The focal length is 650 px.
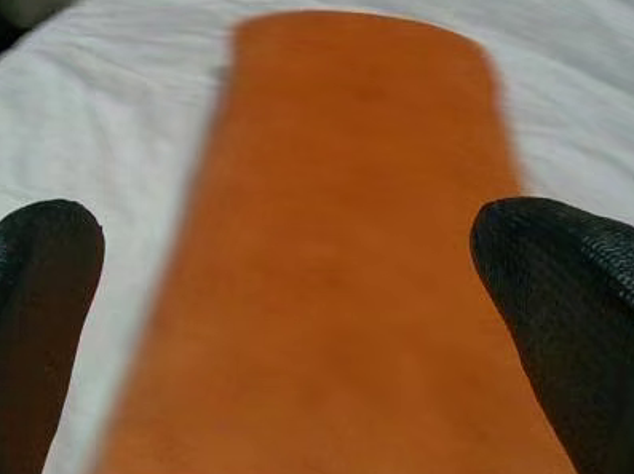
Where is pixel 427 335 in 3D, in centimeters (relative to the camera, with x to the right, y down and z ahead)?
(4.5, 4.0, 28.0)

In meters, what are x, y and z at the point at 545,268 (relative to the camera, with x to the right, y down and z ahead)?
(0.029, 0.004, 0.087)

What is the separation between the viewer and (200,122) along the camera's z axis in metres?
0.53

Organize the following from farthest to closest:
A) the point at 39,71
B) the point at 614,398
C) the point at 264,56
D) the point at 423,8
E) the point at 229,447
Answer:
the point at 423,8 → the point at 39,71 → the point at 264,56 → the point at 229,447 → the point at 614,398

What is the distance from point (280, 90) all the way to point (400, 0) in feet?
1.23

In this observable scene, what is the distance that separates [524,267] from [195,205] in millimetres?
278

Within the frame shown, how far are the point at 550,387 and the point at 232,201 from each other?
26.0cm

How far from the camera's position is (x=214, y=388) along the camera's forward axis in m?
0.26

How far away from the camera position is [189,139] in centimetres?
50.8

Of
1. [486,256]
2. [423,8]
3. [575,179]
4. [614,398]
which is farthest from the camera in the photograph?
[423,8]

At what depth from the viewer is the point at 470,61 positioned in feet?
1.57

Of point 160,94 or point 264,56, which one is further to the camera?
point 160,94

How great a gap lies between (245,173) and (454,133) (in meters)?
0.13

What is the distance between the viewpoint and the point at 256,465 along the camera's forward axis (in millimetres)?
241

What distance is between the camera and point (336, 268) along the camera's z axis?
302mm

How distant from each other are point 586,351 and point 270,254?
0.770ft

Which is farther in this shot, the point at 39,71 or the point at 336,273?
the point at 39,71

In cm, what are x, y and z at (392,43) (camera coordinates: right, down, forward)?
(5.5, -14.1, 47.0)

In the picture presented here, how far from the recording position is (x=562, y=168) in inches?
20.56

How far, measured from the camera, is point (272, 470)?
0.24 m

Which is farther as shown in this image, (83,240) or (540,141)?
(540,141)

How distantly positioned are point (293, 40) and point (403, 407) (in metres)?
0.30

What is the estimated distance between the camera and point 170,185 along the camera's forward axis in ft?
1.53
